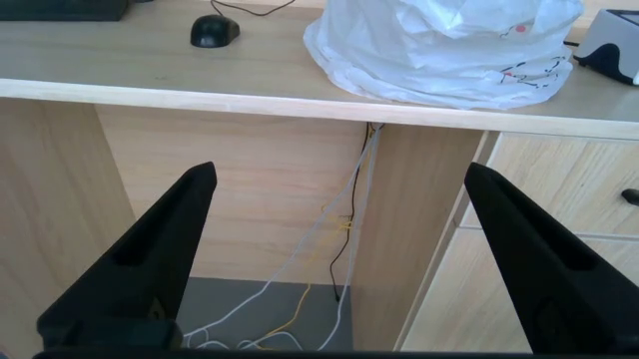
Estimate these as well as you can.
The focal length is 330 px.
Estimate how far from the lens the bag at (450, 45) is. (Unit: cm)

I'd estimate 23.8 cm.

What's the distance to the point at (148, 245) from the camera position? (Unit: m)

The camera is 0.087 m from the point at (148, 245).

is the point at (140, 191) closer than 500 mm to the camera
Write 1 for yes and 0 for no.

0

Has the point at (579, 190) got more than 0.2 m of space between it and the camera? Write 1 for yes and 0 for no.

1

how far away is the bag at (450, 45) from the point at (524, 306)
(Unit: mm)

That's roughly 207 mm.

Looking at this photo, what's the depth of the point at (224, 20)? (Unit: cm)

Depth: 41.5 cm.

